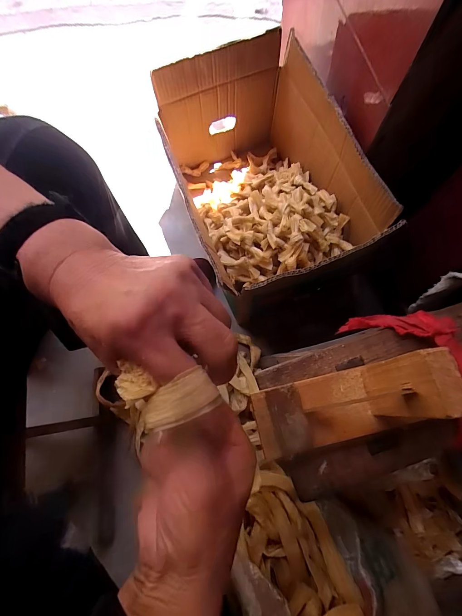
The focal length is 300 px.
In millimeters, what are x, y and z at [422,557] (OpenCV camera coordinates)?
(297, 387, 464)

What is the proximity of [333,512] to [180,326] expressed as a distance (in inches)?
19.51

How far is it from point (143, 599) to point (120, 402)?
486 mm

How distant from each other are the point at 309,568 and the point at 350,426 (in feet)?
0.95

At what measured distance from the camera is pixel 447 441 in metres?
0.28

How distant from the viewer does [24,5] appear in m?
1.22

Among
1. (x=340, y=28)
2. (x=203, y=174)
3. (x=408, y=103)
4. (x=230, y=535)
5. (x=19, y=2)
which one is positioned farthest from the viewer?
(x=19, y=2)

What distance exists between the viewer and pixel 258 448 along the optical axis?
516 mm

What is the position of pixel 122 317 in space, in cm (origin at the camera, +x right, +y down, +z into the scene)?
(-5.4, 0.5, 14.8)

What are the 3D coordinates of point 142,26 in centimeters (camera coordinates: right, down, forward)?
(-31.9, -101.7, 108.1)

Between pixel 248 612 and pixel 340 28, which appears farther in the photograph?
pixel 340 28

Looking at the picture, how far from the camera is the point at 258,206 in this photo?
0.57 meters

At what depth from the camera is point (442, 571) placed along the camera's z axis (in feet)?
1.21

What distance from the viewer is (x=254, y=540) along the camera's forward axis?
1.382 ft

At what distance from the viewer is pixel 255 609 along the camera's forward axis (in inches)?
13.15

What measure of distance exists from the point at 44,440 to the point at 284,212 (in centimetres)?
65.4

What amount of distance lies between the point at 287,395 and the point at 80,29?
5.166ft

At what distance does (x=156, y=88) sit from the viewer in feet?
1.87

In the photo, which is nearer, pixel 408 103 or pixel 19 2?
pixel 408 103

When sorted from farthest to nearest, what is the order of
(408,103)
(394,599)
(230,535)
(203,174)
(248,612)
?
1. (203,174)
2. (408,103)
3. (394,599)
4. (248,612)
5. (230,535)

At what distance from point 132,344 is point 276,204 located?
18.52 inches

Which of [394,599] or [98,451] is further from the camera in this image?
[98,451]

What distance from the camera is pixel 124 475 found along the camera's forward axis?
2.033 ft
